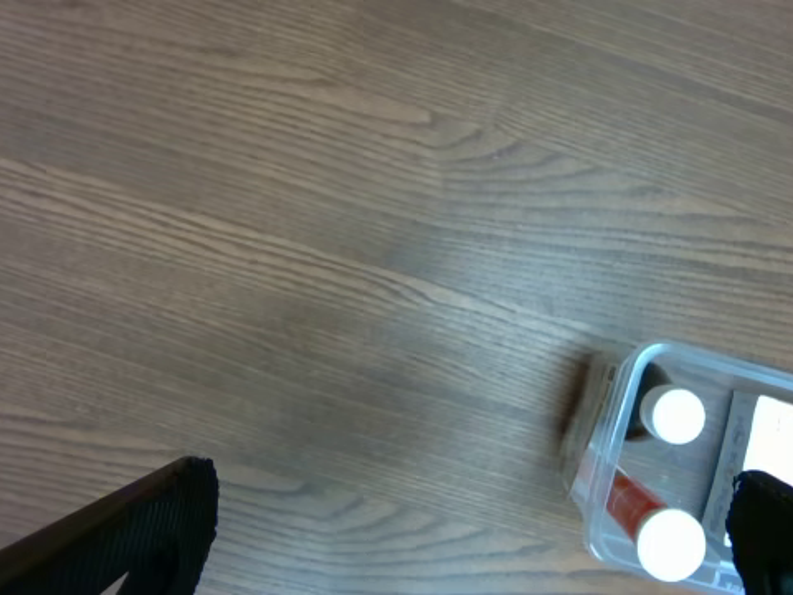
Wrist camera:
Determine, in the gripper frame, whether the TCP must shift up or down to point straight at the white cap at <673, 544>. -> Down
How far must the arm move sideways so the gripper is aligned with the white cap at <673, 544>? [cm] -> Right 10.0 centimetres
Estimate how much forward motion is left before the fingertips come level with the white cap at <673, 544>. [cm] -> Approximately 11.2 centimetres
